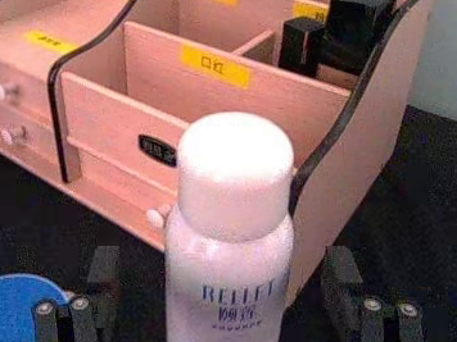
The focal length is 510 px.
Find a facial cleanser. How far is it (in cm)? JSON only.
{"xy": [227, 242], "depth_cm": 15.2}
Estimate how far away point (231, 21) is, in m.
0.358
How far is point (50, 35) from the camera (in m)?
0.368
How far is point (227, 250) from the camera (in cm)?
15.2
